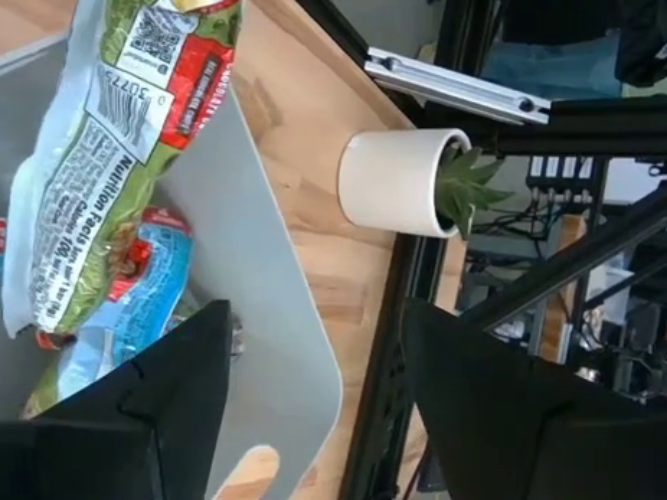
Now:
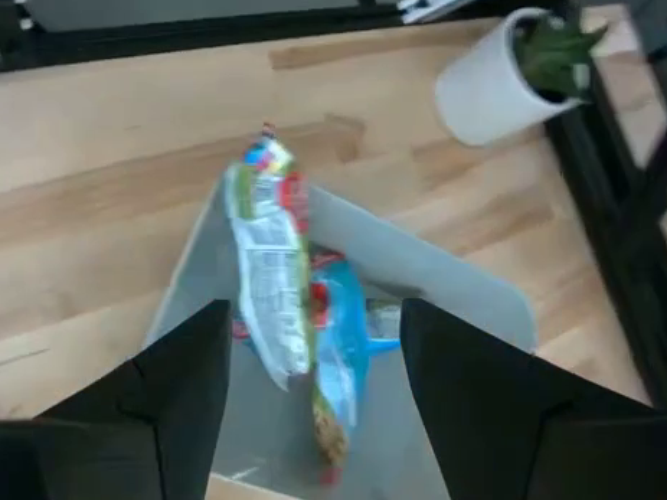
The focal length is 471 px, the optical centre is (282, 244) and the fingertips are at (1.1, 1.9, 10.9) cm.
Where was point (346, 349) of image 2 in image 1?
[125, 344]
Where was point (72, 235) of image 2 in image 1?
out of view
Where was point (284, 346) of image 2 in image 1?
[41, 280]
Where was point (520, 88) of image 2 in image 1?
[429, 195]
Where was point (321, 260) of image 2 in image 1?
[164, 218]
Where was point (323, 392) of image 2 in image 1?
[59, 384]
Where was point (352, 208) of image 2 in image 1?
[259, 167]
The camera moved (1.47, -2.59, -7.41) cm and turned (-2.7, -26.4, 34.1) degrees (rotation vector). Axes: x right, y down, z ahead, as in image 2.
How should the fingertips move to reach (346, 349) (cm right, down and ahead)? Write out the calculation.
In image 1: (125, 344)
Lens distortion: small
With the camera's turn undone = (125, 344) rotated by (2.7, 26.4, -34.1) degrees = (410, 327)
Disparity in x = 410 - 346 = 64 px
Pixels from centre = 410 - 282 = 128 px
Depth = (focal length · move right - pixels from centre · move ahead) / disparity = (471 · 1.47 - 128 · (-7.41)) / 64 = (692.37 - (-948.48)) / 64 = 1640.85 / 64 = 25.6 cm
Right of the camera = (x - centre x) · depth / focal length = (346 - 282) · 25.6 / 471 = 3.5 cm
Down from the camera = (y - centre y) · depth / focal length = (349 - 244) · 25.6 / 471 = 5.7 cm
From the fingertips = (right, down, depth) - fingertips = (3.5, 5.7, 25.6) - (1.1, 1.9, 10.9) = (2.4, 3.8, 14.7) cm
Would the fingertips close on that exact spot? no
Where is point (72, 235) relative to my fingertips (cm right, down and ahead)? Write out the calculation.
In image 1: out of view, so can't triangulate
Depth by eye ≈ 25.4 cm
Right of the camera = (x - centre x) · depth / focal length = (72 - 282) · 25.4 / 471 = -11.3 cm
Down from the camera = (y - centre y) · depth / focal length = (235 - 244) · 25.4 / 471 = -0.5 cm
From the fingertips = (right, down, depth) - fingertips = (-11.3, -0.5, 25.4) - (1.1, 1.9, 10.9) = (-12.4, -2.4, 14.5) cm
Would the fingertips close on that exact spot? no
